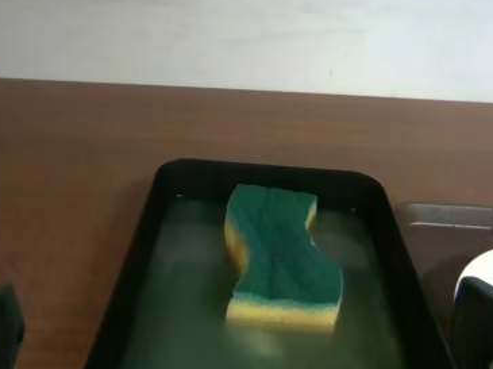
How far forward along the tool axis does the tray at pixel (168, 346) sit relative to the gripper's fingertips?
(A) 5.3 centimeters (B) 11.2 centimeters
B
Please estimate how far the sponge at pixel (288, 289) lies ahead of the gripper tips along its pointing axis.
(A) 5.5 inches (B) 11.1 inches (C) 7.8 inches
A
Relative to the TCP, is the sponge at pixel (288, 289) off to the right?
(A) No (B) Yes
B
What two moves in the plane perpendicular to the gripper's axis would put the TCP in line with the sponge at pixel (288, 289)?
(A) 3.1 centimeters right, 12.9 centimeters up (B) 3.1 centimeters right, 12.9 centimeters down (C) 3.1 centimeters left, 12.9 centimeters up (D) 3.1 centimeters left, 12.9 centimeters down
B
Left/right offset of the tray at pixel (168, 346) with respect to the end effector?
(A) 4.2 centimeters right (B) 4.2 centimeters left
B
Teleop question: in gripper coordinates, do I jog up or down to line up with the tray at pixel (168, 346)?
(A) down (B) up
A
